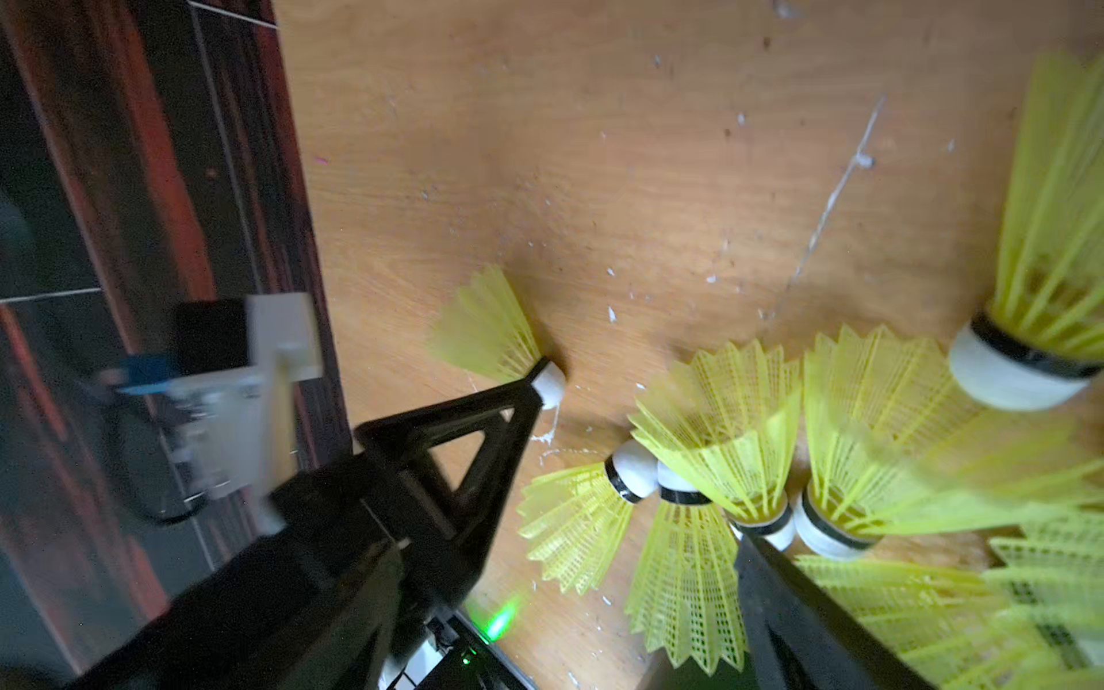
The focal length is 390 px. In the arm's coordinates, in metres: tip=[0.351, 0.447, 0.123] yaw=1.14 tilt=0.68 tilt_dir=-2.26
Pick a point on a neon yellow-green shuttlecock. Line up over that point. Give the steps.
Neon yellow-green shuttlecock: at (710, 447)
Where the gripper would land: (671, 437)
Gap right in the picture ≈ 0.014 m
Gap up in the picture ≈ 0.001 m
Picture right, in the arm's axes = (cos(yaw), sin(yaw)) = (cos(1.14), sin(1.14)) = (0.418, 0.909)
Picture up, in the arm's axes = (-sin(yaw), cos(yaw)) = (-0.909, 0.418)
Move = gap right × picture right + gap up × picture up = 0.014 × (0.418, 0.909) + 0.001 × (-0.909, 0.418) = (0.005, 0.013) m
Target = tip + move = (0.351, 0.447) + (0.005, 0.013) = (0.356, 0.460) m
Length of the move = √(0.005² + 0.013²) = 0.014 m
Lined up before the move (within 0.02 m)? 0.014 < 0.02, so yes
